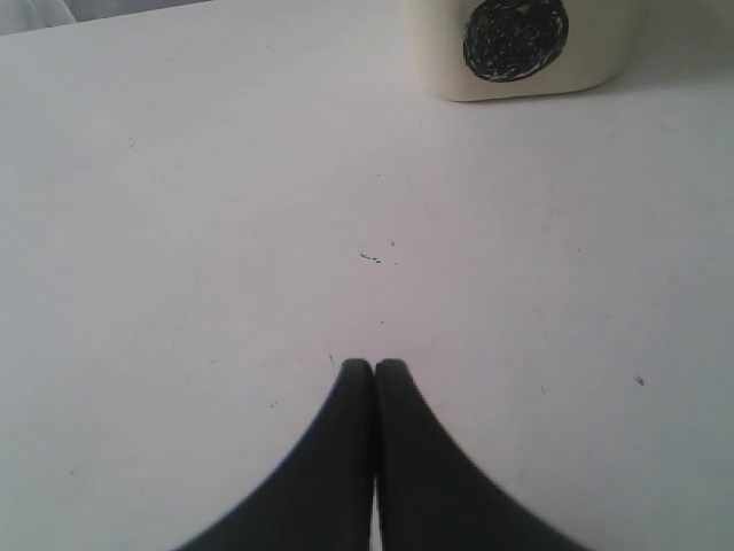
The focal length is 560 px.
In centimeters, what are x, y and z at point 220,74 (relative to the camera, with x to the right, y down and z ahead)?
(-14.6, -17.8, 57.3)

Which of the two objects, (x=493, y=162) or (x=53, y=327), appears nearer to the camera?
(x=53, y=327)

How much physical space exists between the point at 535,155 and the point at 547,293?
0.131 meters

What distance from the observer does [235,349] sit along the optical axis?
314 millimetres

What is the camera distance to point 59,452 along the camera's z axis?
28.3cm

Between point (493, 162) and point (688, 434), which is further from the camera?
point (493, 162)

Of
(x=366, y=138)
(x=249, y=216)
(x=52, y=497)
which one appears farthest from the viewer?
(x=366, y=138)

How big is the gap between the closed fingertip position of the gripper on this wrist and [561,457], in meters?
0.157

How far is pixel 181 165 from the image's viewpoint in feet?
1.530

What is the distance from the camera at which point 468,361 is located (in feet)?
0.934

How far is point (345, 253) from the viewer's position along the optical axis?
0.360 metres

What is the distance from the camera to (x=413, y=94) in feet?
1.593

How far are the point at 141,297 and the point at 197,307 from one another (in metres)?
0.042

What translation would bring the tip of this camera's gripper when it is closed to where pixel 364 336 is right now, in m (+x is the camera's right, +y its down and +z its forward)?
(-0.002, 0.015, 0.187)

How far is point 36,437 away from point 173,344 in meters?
0.079

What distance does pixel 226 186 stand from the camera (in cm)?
43.5

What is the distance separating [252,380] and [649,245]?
235 mm

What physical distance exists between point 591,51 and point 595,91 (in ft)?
0.115

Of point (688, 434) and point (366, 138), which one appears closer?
point (688, 434)

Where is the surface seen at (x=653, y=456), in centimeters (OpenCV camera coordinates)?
(12.0, 8.6, 23.7)

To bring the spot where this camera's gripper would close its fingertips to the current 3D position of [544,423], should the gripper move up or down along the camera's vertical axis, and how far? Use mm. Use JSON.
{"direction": "down", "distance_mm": 45}

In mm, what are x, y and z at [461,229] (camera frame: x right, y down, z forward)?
(62, -13, 359)

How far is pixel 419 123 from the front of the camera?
45.4 centimetres

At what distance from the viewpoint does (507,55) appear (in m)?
0.423

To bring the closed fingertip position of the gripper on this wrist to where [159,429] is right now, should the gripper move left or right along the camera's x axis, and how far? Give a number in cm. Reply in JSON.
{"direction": "left", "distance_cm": 10.4}

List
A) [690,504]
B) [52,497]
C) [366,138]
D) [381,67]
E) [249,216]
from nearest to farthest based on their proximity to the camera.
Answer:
[690,504] < [52,497] < [249,216] < [366,138] < [381,67]

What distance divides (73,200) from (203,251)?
148 millimetres
